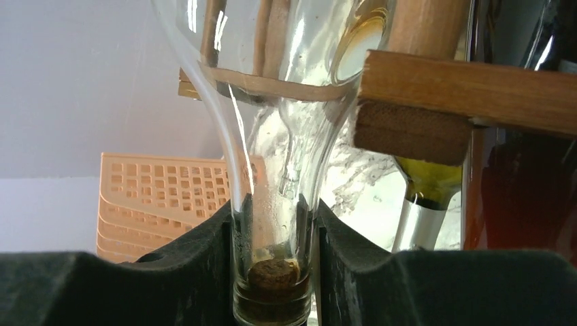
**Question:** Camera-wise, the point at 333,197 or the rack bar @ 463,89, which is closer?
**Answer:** That would be the rack bar @ 463,89.

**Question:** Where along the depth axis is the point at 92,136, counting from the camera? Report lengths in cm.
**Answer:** It's roughly 59.8 cm from the lens.

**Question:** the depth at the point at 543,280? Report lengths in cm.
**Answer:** Roughly 3.2 cm.

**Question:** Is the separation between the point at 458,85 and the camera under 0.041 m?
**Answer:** no

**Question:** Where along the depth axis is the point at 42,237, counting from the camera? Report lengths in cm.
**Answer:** I'd estimate 65.3 cm.

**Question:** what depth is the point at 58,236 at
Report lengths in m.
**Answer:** Approximately 0.668 m.

